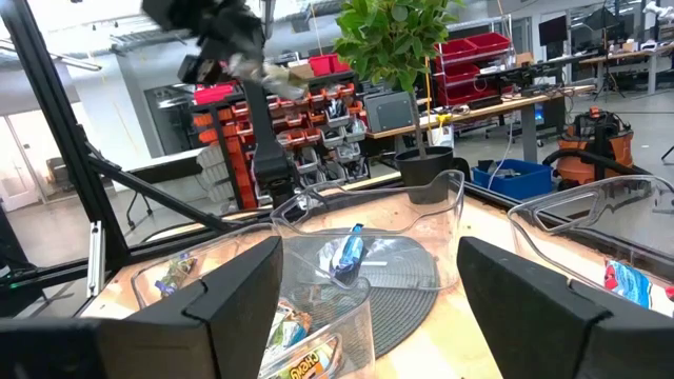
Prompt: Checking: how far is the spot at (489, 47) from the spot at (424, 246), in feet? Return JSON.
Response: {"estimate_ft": 17.9}

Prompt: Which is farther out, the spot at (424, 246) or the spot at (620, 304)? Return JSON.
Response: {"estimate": "spot at (424, 246)"}

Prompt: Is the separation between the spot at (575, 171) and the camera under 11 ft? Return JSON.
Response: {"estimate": true}

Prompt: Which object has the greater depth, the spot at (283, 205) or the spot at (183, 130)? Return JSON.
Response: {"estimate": "spot at (183, 130)"}

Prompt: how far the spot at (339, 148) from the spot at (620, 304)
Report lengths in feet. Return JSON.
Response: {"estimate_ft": 7.9}

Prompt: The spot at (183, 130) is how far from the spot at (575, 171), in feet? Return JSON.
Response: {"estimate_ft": 15.9}

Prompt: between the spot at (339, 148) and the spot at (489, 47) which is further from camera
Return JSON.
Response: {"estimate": "spot at (489, 47)"}

